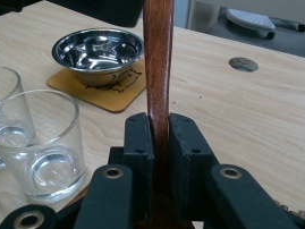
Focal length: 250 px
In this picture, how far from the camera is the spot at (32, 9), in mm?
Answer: I'd estimate 600mm.
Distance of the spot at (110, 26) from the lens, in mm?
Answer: About 540mm.
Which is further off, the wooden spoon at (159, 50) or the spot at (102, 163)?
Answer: The spot at (102, 163) is farther.
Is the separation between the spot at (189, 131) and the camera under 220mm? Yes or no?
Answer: yes
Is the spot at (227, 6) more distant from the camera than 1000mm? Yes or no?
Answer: yes
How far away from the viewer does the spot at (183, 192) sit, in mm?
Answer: Somewhere near 78mm.
